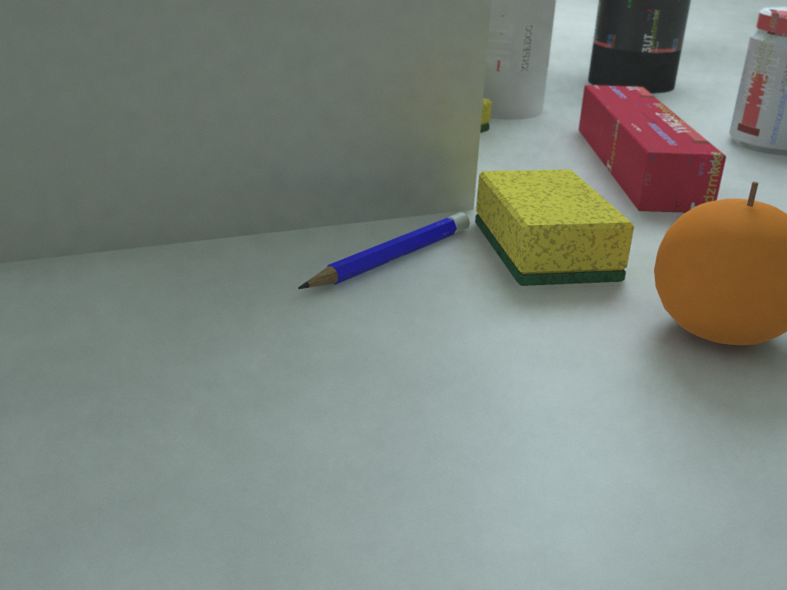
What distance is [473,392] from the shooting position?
33.1 cm

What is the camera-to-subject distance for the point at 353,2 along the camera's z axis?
43.4cm

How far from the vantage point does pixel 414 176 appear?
49.2cm

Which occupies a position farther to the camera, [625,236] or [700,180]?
[700,180]

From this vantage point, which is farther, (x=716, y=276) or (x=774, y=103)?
(x=774, y=103)

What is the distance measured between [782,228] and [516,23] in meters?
0.40

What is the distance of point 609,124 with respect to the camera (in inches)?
23.61

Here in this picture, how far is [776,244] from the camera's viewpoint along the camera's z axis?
339mm

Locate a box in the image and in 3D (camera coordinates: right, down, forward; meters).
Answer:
(650, 149), at (0.158, -0.090, 0.515)

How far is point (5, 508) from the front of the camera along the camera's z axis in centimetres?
26.2

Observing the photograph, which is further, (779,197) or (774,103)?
(774,103)

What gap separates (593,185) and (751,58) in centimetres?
19.1

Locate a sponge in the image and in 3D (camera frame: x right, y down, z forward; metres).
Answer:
(552, 227), at (0.078, -0.033, 0.410)

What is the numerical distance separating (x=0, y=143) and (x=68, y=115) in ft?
0.11

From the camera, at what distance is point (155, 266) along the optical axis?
0.43 meters

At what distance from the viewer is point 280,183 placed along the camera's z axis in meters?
0.46

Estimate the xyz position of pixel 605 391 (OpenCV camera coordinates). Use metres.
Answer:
(0.085, 0.039, 0.336)

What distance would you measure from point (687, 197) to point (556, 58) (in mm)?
510

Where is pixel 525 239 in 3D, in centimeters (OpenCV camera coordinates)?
(6.5, -2.7, 41.0)
